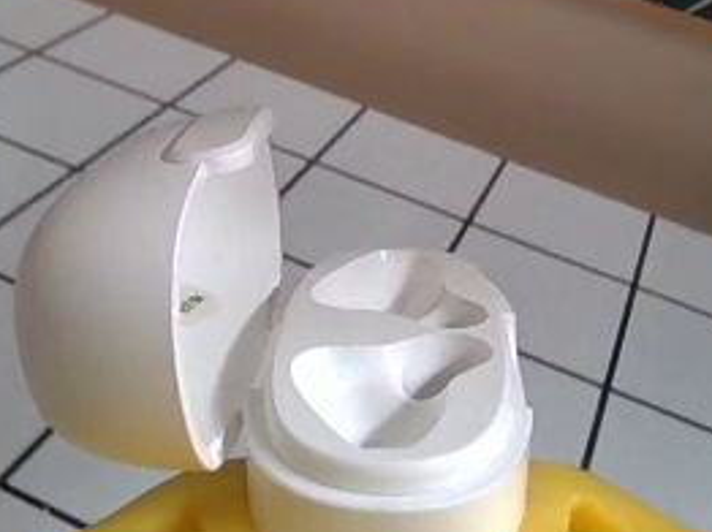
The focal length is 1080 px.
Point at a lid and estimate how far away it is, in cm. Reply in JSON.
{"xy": [150, 267], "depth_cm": 7.0}
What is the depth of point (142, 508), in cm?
7.9
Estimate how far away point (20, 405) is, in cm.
42.9
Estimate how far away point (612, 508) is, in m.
0.082
